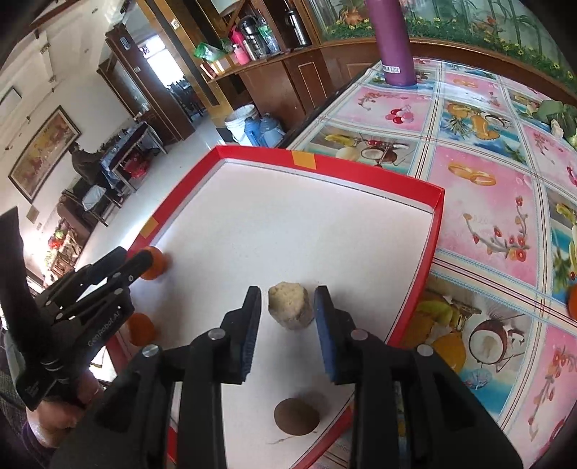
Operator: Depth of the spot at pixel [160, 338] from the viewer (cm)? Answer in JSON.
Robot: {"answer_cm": 16.0}
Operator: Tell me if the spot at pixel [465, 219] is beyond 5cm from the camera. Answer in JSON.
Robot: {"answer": true}
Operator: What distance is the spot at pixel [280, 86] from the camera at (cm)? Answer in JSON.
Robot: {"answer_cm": 118.2}
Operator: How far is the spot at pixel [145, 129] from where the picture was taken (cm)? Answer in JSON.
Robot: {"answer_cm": 262.2}
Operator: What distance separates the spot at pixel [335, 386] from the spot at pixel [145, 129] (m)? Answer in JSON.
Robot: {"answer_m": 3.781}
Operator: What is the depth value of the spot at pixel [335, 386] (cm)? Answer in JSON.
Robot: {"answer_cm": 10.6}
